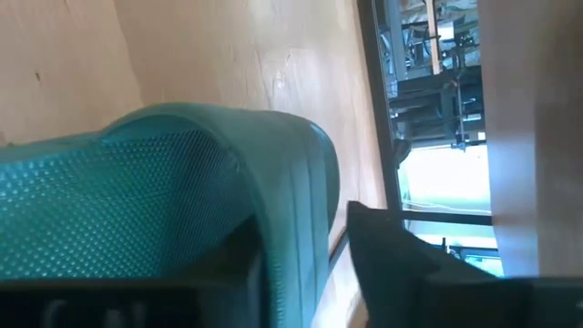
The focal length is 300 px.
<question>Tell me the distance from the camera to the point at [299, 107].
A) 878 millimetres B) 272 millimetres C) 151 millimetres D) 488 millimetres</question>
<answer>B</answer>
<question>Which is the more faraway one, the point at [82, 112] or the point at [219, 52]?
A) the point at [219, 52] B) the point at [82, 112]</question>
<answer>A</answer>
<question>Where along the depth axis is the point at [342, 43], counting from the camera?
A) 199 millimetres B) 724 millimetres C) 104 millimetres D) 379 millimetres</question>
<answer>D</answer>
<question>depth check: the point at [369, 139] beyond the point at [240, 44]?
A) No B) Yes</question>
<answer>B</answer>
